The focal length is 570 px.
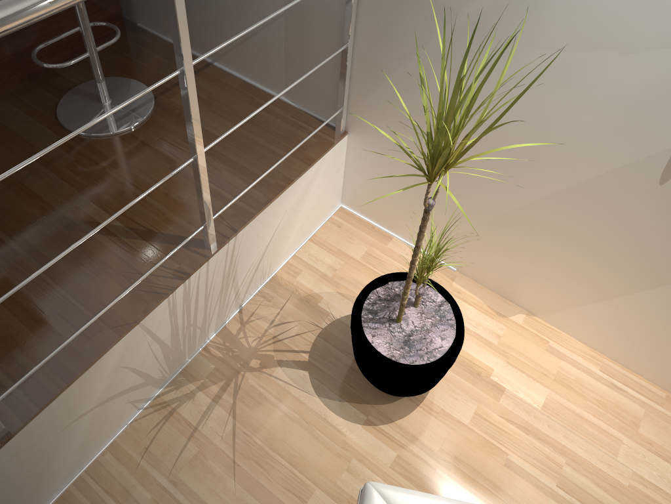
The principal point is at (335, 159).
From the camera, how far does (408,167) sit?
7.51ft

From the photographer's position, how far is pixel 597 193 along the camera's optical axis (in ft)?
6.03

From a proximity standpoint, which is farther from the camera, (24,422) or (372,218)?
(372,218)

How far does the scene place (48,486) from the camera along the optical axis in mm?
1705

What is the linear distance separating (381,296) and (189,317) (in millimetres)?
662

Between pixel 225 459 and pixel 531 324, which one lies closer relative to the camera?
pixel 225 459

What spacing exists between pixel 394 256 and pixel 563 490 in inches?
40.7

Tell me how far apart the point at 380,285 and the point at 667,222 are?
3.04 feet

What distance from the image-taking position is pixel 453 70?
75.1 inches

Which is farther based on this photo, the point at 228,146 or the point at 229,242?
the point at 228,146

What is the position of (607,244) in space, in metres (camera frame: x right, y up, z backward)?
(0.91, -0.28, -1.92)

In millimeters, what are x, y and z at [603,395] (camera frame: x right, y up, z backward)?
(982, -862, -2105)

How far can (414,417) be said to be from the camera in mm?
2004

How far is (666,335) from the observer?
199cm

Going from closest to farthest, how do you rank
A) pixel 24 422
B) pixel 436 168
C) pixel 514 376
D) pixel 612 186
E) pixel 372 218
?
pixel 436 168 < pixel 24 422 < pixel 612 186 < pixel 514 376 < pixel 372 218

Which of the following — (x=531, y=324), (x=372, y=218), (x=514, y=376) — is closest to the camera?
(x=514, y=376)

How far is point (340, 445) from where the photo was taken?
192cm

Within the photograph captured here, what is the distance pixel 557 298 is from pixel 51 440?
1.77m

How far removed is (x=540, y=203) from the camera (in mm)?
1997

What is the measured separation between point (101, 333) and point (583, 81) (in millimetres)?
1581

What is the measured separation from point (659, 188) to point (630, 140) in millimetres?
176

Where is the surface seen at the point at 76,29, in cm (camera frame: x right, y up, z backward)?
(-105, 53, -232)

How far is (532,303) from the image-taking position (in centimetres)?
230
